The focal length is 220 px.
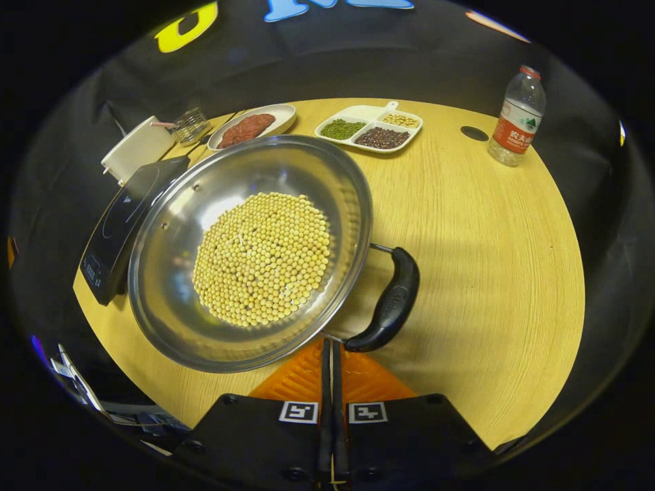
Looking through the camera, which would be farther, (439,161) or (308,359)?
(439,161)

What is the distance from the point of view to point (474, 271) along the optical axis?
176 millimetres

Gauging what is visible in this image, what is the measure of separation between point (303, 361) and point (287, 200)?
190 mm

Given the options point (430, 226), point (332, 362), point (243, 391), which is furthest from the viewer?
point (430, 226)

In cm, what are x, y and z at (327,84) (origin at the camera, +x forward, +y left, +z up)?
(40.4, 0.4, 45.5)

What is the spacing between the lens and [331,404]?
6.7cm

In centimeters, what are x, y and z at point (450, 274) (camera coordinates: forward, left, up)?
(18.1, -11.5, -3.0)

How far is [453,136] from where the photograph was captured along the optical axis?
283 millimetres

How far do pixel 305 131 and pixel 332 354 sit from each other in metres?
0.40

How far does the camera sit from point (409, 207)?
227mm

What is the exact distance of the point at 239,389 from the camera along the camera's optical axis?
0.16m

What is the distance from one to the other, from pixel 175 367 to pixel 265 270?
0.605ft

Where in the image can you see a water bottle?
[516,115]

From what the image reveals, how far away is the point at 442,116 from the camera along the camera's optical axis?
1.057 feet

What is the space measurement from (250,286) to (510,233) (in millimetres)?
288

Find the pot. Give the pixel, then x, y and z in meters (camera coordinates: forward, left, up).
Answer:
(248, 249), at (0.222, 0.084, -0.004)

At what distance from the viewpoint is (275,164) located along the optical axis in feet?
0.78

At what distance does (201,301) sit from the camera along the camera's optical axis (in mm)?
203

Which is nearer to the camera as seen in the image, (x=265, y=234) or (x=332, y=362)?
(x=332, y=362)
